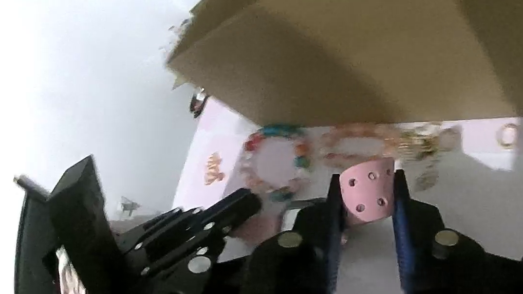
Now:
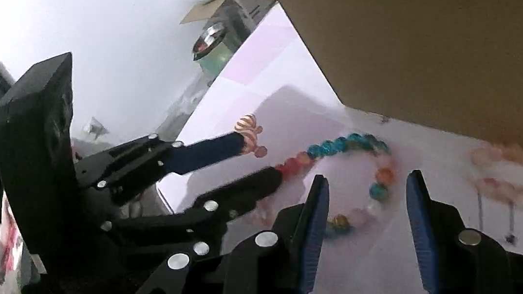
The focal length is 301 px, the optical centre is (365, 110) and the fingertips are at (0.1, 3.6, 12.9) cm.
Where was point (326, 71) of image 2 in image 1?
[240, 111]
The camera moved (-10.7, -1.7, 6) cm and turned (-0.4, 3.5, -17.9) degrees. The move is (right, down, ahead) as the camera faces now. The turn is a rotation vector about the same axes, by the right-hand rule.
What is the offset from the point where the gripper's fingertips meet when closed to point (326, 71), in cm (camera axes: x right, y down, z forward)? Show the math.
Match in image 1: (240, 111)
Lens distortion: too large to triangulate
Depth by eye ≈ 19.6 cm
Right of the camera = (x - centre x) · depth / focal length = (326 - 365) · 19.6 / 301 = -2.5 cm
Down from the camera = (y - centre y) · depth / focal length = (71 - 110) · 19.6 / 301 = -2.5 cm
From the fingertips = (right, down, depth) - fingertips = (-2.5, -2.5, 19.6) - (0.1, 3.6, 12.9) = (-2.6, -6.1, 6.7) cm
Between the fingers? no
